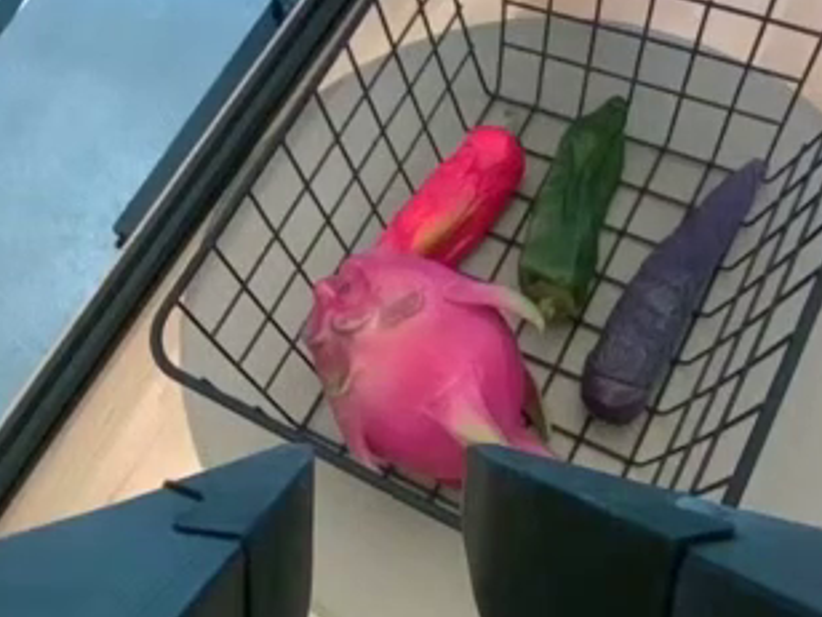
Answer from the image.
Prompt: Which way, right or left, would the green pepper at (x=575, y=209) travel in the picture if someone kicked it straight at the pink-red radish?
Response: left

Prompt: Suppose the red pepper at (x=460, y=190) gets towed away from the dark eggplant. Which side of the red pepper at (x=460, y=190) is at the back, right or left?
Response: right

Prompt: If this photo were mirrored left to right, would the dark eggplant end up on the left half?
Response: yes

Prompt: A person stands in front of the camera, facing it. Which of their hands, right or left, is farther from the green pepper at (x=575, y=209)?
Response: right

